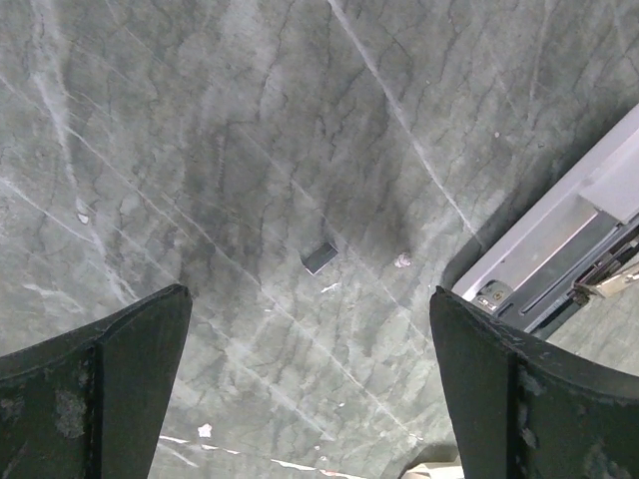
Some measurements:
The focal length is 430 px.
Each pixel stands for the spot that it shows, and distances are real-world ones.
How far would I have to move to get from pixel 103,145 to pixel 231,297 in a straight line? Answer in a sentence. Pixel 231,297 lies at a distance from pixel 103,145 of about 2.6 in.
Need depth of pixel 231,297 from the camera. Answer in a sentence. The z-distance from the camera to pixel 231,297 is 6.2 in.
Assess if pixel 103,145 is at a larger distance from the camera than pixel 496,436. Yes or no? Yes.
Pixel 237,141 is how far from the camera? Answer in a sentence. The camera sees pixel 237,141 at a depth of 5.2 in.
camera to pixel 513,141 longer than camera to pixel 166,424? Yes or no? No.
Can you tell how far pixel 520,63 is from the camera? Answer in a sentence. The depth of pixel 520,63 is 5.4 in.
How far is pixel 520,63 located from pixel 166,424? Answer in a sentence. The real-world distance between pixel 520,63 and pixel 166,424 is approximately 7.5 in.
